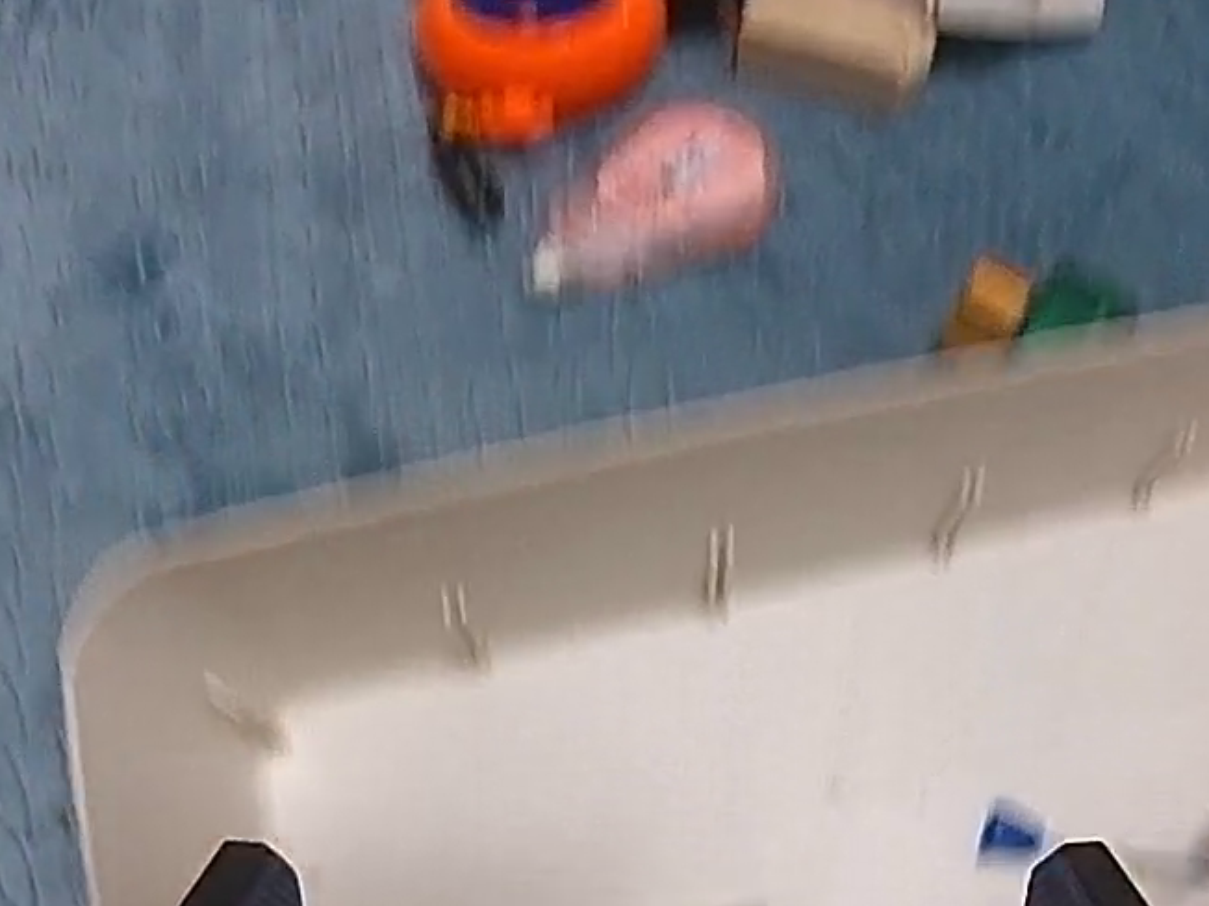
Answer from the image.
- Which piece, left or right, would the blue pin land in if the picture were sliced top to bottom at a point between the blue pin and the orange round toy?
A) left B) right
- B
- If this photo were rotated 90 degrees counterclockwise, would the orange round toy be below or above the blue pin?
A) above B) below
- B
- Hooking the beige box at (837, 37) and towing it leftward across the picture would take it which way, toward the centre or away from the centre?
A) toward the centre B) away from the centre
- A
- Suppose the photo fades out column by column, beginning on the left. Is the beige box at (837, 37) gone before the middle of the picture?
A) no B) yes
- A
